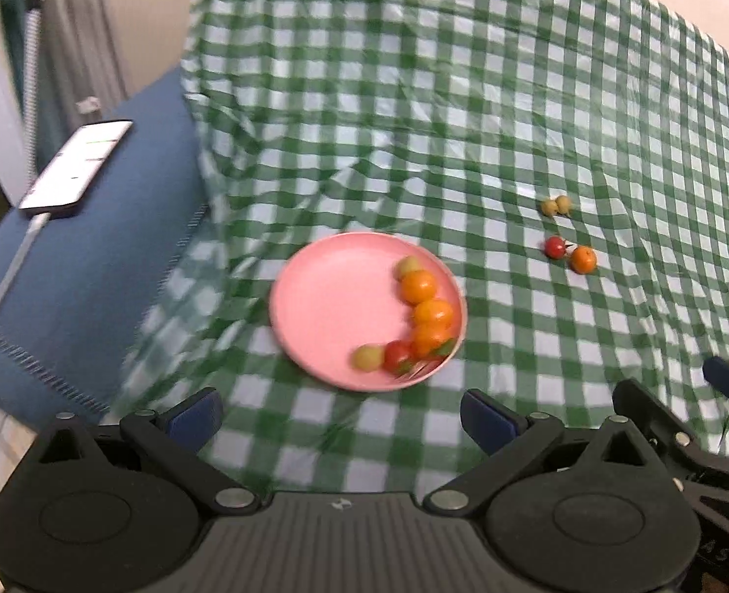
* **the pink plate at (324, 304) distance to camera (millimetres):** 381
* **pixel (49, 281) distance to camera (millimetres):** 208
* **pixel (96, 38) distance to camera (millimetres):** 537
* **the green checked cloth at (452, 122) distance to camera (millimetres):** 553
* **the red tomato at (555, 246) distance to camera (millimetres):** 449
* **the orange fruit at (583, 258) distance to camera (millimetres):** 428
